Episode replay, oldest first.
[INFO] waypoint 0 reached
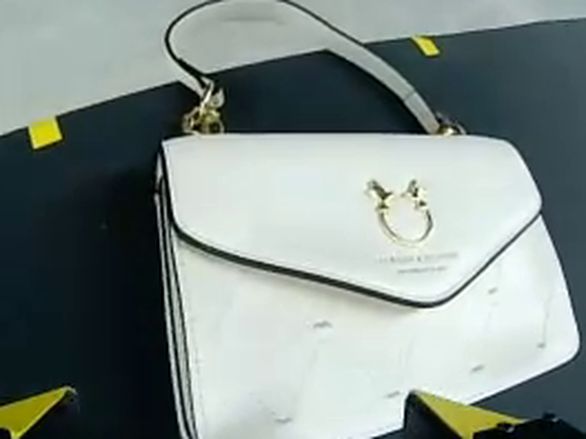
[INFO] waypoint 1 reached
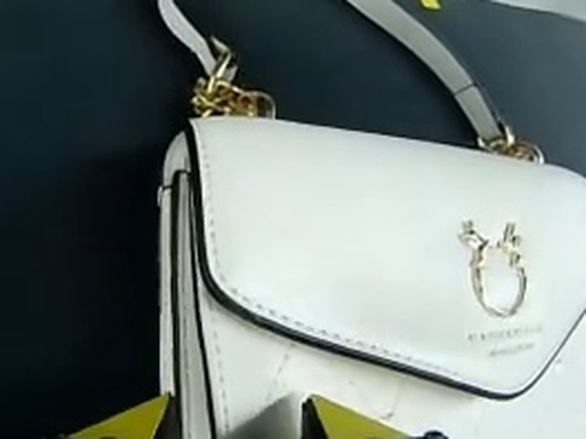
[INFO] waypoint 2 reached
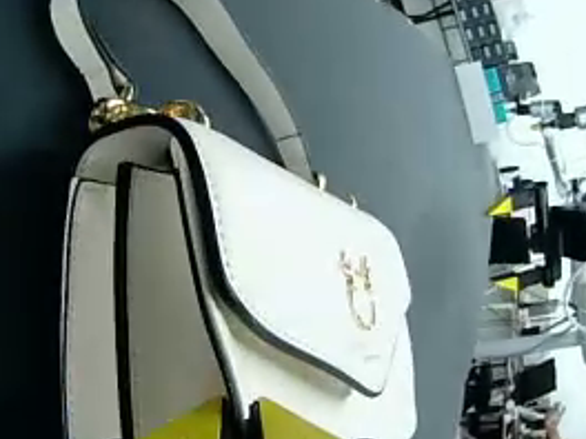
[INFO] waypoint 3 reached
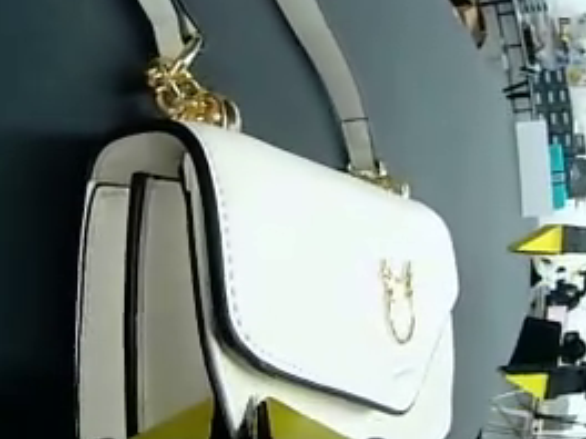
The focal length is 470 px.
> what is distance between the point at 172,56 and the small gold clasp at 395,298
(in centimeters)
12.0 cm
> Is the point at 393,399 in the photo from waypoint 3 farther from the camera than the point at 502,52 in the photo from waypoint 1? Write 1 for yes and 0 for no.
0
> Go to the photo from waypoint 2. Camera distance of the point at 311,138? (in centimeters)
34.2 cm
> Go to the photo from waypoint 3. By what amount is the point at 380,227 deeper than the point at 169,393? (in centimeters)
6.1 cm
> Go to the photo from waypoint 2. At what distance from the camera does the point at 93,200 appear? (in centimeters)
13.8 cm
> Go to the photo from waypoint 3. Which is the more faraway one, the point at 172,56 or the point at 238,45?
the point at 238,45
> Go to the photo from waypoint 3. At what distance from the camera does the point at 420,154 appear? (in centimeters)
41.8 cm
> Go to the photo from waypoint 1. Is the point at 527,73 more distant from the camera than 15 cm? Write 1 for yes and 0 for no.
1
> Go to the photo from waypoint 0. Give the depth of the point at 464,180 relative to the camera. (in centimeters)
22.4 cm
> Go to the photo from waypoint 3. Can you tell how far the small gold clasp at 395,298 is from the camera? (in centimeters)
17.3 cm
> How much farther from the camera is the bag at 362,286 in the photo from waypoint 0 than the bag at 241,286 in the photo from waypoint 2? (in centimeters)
7.0 cm
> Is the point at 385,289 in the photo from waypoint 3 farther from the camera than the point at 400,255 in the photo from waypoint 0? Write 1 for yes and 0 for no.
0
